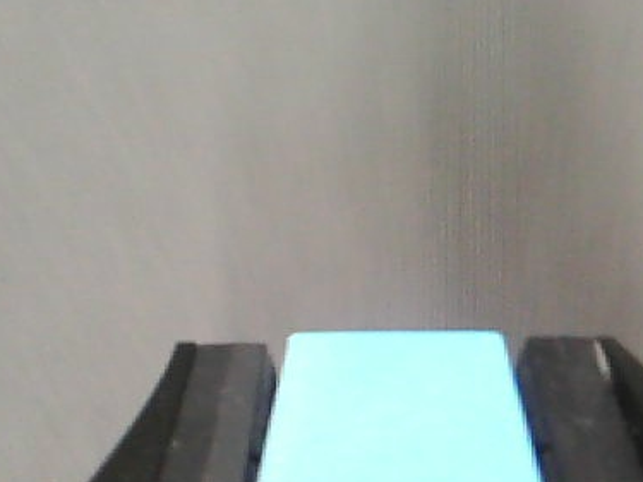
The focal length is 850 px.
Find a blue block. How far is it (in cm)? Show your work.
Pixel: (403, 433)
Edges: (258, 472), (540, 472)
Apparent size = 540 - 258 = 282 px
Actual size ≈ 2.8 cm
Depth = focal length * actual size / apparent size = 850 * 2.8 / 282 = 8.4 cm
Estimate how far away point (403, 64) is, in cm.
29.9
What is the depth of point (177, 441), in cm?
8.9
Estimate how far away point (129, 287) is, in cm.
29.2
